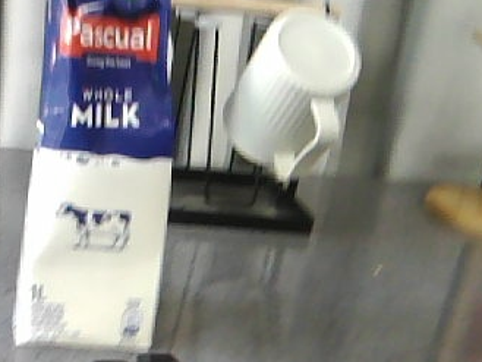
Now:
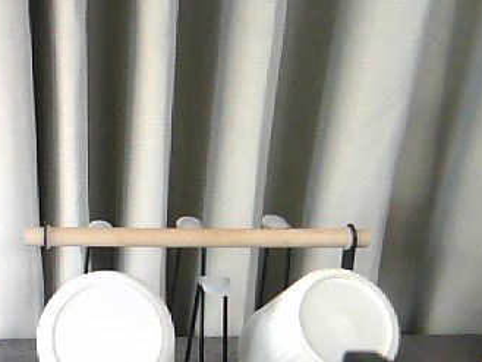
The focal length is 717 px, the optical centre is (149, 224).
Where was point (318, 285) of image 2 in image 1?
[296, 18]
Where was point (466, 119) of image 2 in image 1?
out of view
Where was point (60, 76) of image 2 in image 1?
out of view
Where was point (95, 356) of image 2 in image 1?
hidden
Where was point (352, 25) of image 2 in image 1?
out of view
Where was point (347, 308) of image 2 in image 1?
[317, 45]
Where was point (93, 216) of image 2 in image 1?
hidden
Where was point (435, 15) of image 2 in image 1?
out of view
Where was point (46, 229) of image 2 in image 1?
out of view
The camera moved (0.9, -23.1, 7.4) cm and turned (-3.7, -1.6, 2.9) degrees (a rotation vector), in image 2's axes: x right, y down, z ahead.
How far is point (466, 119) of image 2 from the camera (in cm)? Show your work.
Same point in image 1: out of view, so can't triangulate
Depth ≈ 66.1 cm
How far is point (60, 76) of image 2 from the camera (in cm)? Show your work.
Same point in image 1: out of view, so can't triangulate
Depth ≈ 58.0 cm
